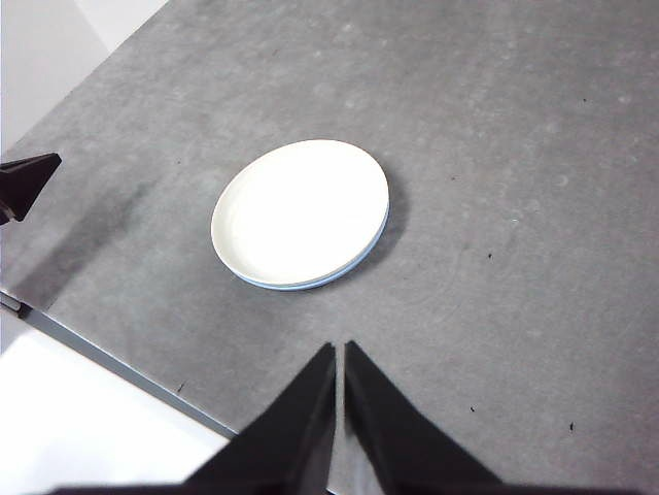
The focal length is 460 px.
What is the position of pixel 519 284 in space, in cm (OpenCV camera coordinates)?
(16.9, 3.6, 43.4)

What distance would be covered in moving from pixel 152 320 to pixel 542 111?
0.50m

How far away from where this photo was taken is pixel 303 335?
45.6 centimetres

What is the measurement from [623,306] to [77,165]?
2.342 ft

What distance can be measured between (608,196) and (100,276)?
567 mm

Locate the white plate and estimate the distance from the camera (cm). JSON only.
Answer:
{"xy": [301, 211], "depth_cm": 53.1}

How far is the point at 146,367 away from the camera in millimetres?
476

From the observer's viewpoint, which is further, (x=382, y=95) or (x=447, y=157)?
(x=382, y=95)

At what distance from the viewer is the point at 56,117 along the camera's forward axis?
0.78m

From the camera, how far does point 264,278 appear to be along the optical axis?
0.48m

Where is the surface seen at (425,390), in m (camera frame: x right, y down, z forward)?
(0.076, 0.124, 0.400)

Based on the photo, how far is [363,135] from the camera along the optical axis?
59.2 centimetres

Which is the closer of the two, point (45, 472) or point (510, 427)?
point (510, 427)

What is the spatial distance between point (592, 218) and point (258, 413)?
368 mm

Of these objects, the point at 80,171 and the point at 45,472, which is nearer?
the point at 45,472

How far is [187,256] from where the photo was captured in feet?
1.79

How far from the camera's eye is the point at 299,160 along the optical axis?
56.6cm

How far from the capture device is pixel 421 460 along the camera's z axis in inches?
2.81
